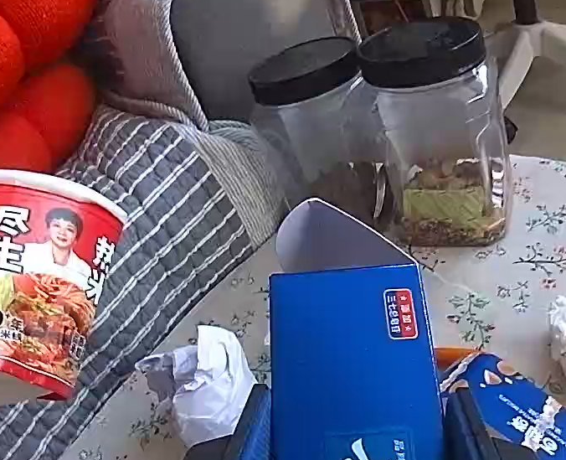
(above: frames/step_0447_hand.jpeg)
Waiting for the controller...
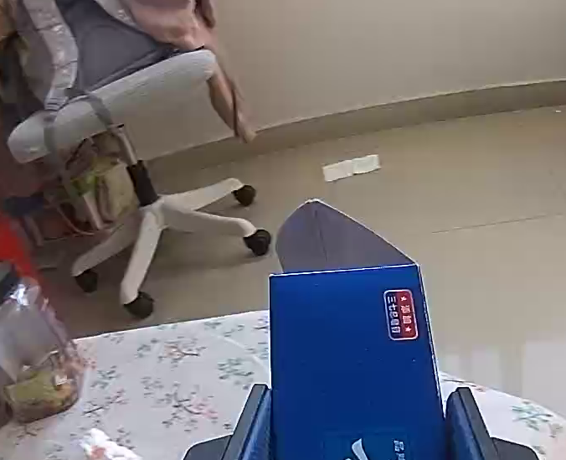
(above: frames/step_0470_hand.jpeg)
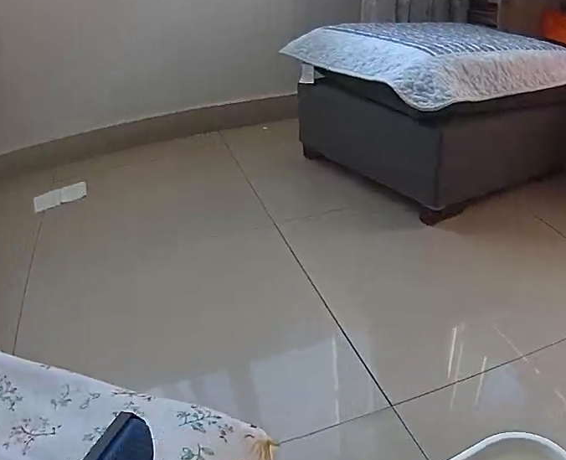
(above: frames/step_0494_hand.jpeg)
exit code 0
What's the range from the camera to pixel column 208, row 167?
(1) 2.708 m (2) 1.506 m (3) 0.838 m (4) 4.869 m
2
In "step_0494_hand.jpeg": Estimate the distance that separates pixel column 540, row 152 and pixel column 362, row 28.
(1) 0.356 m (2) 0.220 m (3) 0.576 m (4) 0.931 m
3
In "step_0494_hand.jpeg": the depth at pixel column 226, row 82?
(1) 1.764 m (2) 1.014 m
1
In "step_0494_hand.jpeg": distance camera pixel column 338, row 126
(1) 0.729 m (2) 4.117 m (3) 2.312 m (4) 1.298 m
4
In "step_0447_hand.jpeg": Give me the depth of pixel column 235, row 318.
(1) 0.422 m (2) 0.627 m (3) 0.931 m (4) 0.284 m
1
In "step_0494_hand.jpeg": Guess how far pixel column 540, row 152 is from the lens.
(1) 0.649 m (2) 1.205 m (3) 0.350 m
2
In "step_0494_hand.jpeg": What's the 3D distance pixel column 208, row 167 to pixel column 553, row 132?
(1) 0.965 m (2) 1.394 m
1
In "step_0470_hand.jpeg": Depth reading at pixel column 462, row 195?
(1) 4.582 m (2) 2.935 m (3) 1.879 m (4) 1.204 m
4
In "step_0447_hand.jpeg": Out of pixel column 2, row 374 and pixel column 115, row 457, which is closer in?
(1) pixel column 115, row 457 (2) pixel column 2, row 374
2
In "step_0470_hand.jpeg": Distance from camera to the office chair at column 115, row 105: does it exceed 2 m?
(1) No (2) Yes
1
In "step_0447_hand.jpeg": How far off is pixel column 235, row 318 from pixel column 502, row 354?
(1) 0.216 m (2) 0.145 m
1
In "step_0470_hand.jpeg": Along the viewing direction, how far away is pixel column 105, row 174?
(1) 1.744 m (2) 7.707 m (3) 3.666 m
1
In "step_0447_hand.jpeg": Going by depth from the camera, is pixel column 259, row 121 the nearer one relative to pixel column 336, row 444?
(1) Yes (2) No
2
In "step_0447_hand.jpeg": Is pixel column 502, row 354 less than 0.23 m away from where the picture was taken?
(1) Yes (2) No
2
